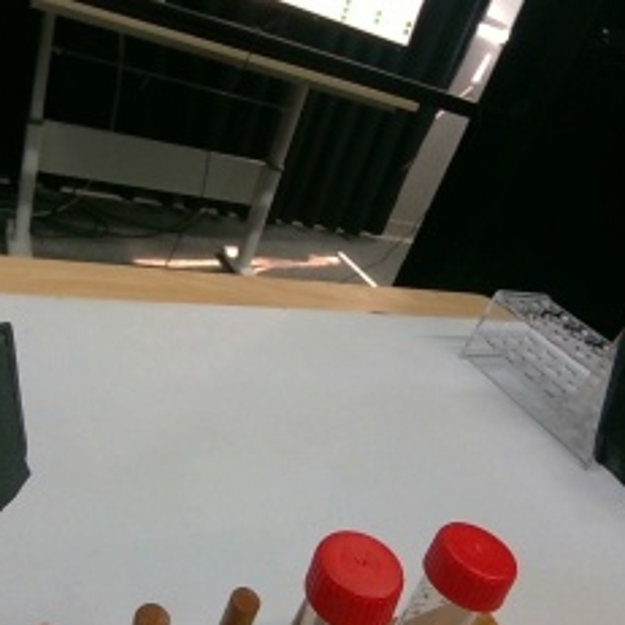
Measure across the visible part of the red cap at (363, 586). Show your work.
Actual size ≈ 1.9 cm
Opposite edges: (312, 567), (396, 598)
Size in the image = √((396 − 312)² + (598 − 567)²) = 90 px
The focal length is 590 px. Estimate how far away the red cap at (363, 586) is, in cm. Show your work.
Depth = focal length × actual size ÷ size in the image = 590 × 1.9 ÷ 90 = 12.5 cm
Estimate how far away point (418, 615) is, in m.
0.154
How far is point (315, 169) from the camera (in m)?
2.513
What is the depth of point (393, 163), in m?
2.668
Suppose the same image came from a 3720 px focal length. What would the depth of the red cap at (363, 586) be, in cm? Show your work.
Depth = focal length × actual size ÷ size in the image = 3720 × 1.9 ÷ 90 = 78.5 cm
